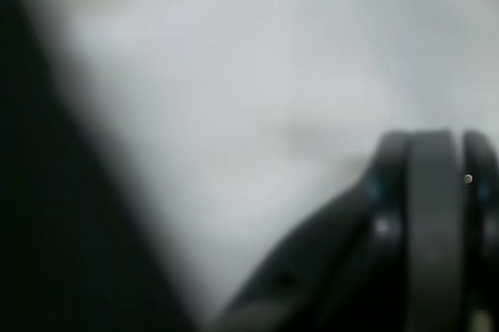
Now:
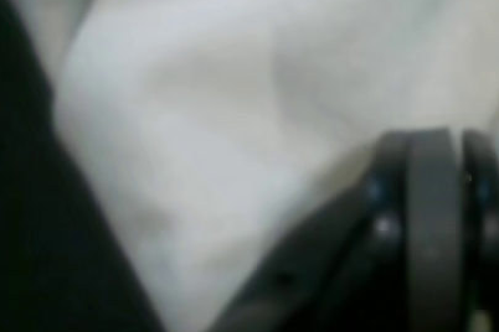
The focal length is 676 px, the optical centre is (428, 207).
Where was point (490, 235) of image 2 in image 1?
on the gripper
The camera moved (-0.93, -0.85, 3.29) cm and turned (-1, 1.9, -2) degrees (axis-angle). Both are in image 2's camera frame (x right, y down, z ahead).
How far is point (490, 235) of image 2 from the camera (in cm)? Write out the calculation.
In image 1: it moves with the camera, so can't triangulate
Depth: about 9.5 cm
